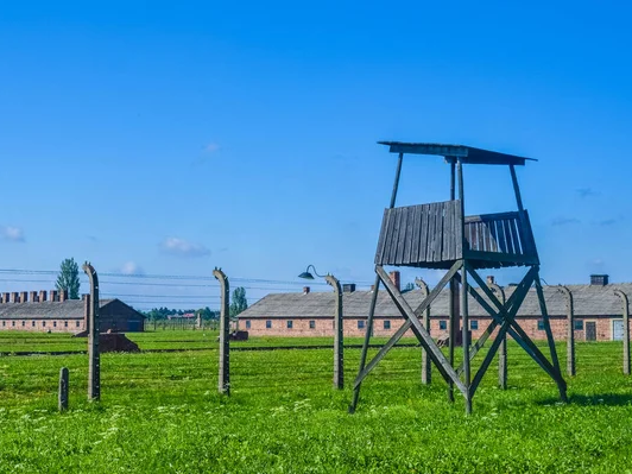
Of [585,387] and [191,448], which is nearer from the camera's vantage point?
[191,448]

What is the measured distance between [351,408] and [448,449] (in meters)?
5.59

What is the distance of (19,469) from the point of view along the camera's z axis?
10.6m

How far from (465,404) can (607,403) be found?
314 cm

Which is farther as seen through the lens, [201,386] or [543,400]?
[201,386]

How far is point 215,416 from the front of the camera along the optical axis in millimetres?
15371

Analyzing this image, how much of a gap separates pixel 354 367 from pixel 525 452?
22.1 metres

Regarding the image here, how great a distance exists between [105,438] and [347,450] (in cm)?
382

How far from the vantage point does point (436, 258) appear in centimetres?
1753

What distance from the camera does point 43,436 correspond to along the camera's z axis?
13.1 metres

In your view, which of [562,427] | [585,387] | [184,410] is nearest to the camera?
[562,427]

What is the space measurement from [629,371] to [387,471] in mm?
18449

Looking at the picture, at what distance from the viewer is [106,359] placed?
38.1 m

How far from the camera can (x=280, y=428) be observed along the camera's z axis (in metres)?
13.7

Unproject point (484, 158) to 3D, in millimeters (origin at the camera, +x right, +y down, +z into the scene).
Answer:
(3776, -1761, 18671)

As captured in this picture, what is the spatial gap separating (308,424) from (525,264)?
22.5ft

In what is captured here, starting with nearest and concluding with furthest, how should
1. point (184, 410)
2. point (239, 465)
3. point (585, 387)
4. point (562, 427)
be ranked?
point (239, 465)
point (562, 427)
point (184, 410)
point (585, 387)

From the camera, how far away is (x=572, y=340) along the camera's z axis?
2577 centimetres

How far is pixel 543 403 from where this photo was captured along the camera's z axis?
57.4ft

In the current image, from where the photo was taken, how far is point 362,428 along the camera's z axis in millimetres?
13631

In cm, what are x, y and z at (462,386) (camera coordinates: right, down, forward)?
(286, 292, 1620)

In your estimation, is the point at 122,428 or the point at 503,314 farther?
the point at 503,314

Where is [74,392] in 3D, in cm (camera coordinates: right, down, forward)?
(-639, 411, 2179)
